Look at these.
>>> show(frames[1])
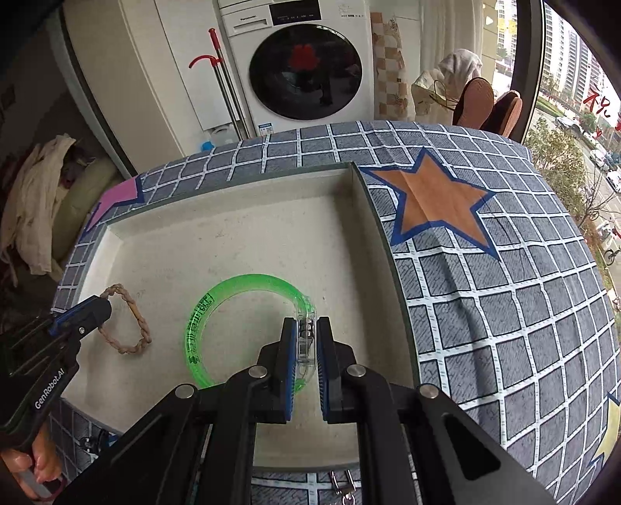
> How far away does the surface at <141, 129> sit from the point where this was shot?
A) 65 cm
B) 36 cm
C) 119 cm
A)
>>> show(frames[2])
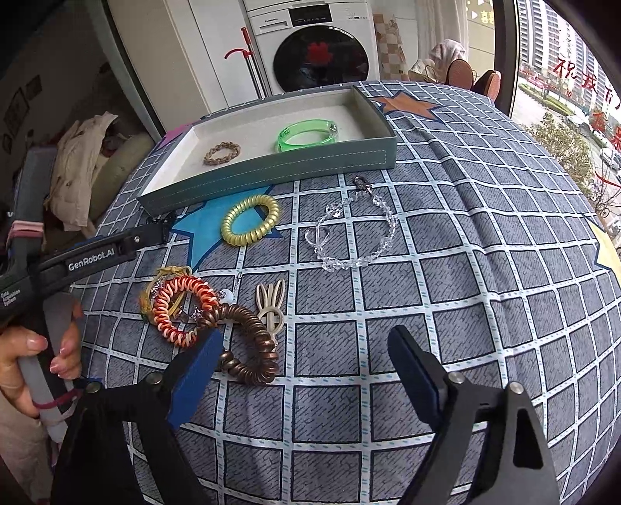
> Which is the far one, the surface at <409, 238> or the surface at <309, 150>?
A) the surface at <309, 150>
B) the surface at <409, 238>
A)
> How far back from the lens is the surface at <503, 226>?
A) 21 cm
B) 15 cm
B)
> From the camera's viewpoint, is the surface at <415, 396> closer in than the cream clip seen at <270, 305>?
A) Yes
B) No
A)
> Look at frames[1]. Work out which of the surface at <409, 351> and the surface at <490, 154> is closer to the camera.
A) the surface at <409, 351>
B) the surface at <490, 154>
A)
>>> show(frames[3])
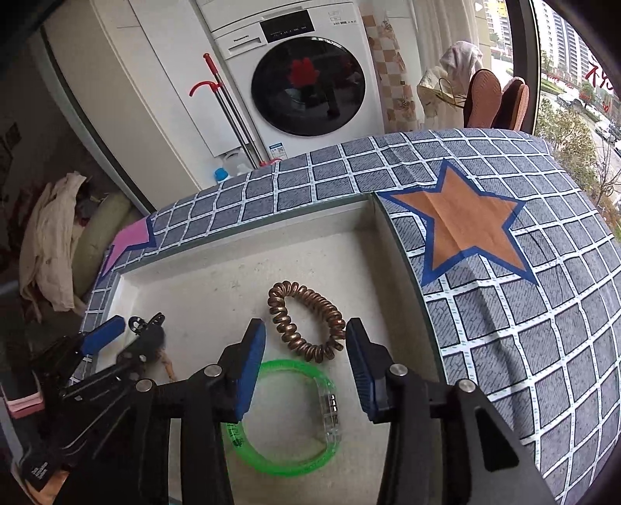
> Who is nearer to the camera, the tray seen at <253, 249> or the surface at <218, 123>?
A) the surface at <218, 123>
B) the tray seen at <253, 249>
B)
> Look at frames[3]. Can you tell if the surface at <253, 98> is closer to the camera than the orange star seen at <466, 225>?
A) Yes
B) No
B)
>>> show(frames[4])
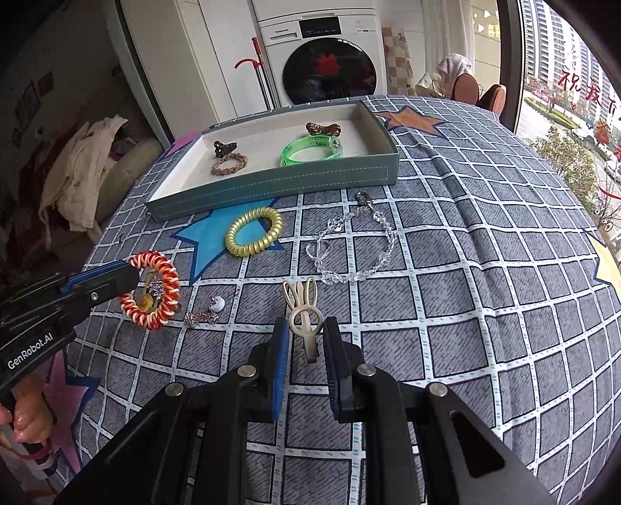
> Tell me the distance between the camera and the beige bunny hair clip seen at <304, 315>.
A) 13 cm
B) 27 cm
A)
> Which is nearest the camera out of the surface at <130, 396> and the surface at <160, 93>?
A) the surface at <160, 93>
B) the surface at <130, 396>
B)
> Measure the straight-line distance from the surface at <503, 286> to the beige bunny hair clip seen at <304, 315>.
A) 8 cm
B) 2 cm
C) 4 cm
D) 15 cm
D)
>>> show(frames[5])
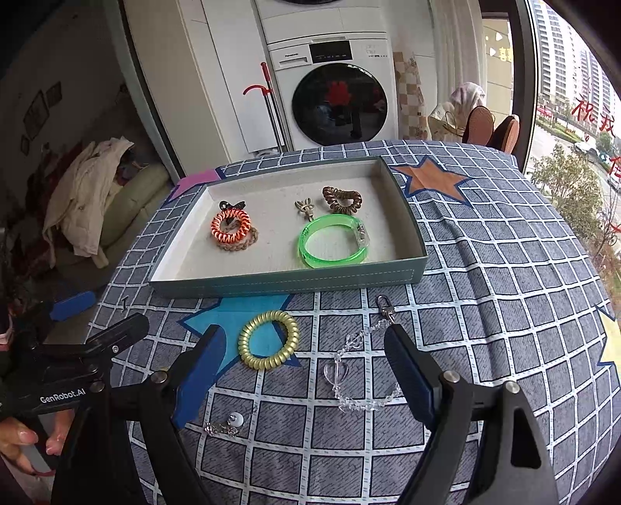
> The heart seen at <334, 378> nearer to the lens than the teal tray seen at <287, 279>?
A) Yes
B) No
A)
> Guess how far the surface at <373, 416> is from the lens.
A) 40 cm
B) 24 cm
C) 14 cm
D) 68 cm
C)
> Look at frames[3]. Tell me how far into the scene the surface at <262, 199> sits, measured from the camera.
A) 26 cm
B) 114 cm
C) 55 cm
A)
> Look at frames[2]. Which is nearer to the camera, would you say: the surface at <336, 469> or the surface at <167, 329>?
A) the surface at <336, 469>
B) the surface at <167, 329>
A)
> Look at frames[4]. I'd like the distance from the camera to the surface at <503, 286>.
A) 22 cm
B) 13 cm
B)
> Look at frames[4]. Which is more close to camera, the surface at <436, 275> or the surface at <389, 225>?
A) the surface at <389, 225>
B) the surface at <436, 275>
B)
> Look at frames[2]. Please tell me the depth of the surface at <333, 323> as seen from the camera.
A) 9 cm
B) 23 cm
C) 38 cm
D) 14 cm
D)
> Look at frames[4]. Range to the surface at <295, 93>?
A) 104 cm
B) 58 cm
A)
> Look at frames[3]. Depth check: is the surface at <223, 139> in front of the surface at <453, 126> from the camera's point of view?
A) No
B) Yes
A)
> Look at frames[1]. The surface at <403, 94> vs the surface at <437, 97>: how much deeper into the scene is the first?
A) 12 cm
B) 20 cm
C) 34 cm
C)
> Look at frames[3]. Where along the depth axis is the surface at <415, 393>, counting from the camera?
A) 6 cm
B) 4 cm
A)
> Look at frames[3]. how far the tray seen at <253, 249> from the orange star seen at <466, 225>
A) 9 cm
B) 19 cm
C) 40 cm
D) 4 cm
B)
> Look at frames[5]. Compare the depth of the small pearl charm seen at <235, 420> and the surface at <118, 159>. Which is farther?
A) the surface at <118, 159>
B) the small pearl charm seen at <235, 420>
A)
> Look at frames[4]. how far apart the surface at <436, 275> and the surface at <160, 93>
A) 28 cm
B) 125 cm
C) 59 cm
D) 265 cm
B)
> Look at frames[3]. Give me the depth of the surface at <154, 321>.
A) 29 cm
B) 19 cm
B)
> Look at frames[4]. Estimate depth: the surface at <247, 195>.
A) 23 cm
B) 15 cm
A)
